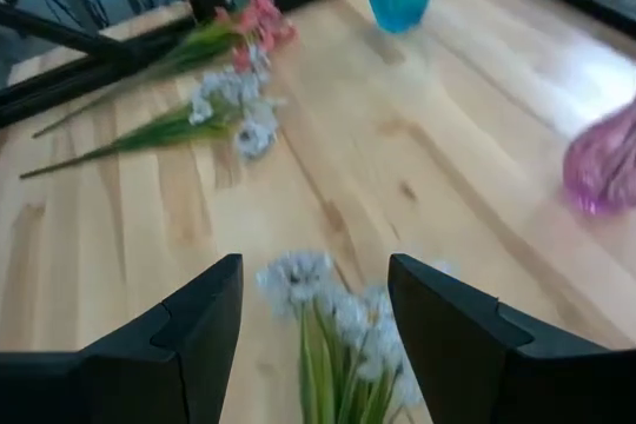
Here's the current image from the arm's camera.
Tool tip moves 0.3 m along its heading. Still short of the pink vase seen at <616, 154> afterwards?
no
Aligning with the pink vase seen at <616, 154>. Lateral correction? Vertical correction? Answer in a sentence.
Jog 0.196 m to the right and 0.003 m up.
